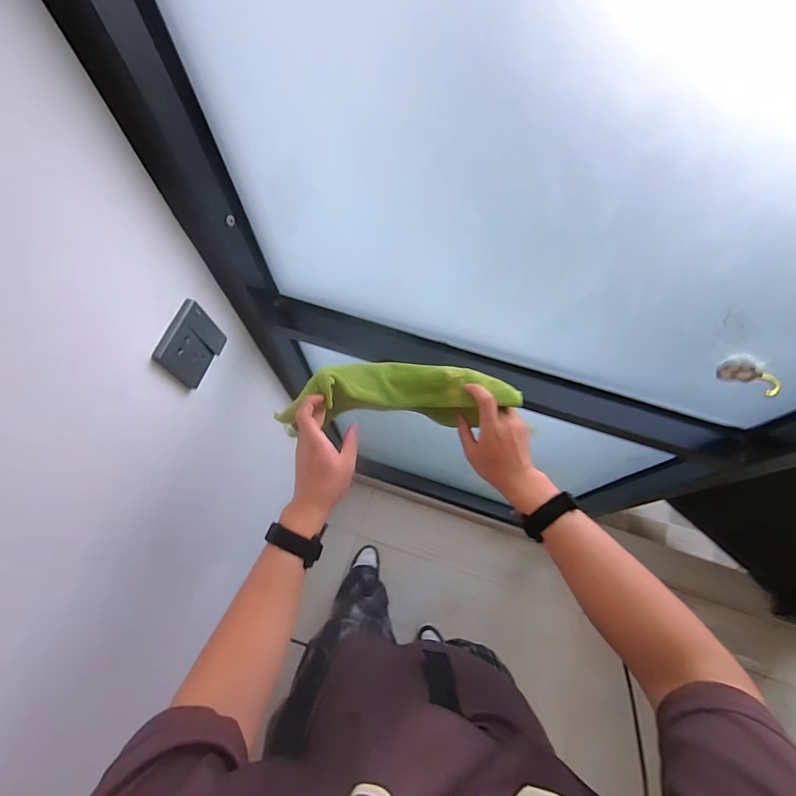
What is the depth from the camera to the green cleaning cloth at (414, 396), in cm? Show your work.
Edges: (274, 415), (523, 405)
Physical size parallel to the image plane ~ 31.7 cm
Size in pixels = sqrt((523 - 274)**2 + (415 - 405)**2) = 249 px
Focal length ~ 390 px
Distance = focal length * physical size / size in pixels = 390 * 31.7 / 249 = 49.7 cm
